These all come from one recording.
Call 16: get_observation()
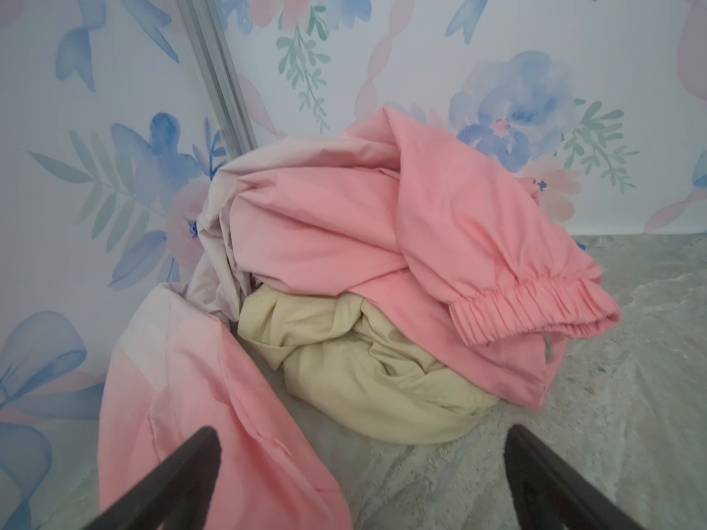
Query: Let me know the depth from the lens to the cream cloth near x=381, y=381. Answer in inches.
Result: 8.8in
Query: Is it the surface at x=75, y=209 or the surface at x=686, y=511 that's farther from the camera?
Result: the surface at x=75, y=209
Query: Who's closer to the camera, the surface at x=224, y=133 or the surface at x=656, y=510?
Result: the surface at x=656, y=510
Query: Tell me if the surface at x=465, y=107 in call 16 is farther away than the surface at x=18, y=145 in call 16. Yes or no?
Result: yes
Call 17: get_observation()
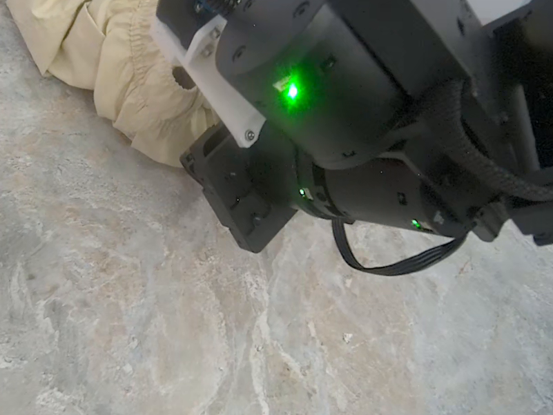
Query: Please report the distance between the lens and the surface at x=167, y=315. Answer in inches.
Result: 13.0in
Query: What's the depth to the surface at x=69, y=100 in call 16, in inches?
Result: 11.4in
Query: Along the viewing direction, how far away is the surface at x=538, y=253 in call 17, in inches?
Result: 20.3in
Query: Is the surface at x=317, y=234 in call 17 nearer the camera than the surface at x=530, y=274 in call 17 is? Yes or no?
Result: yes
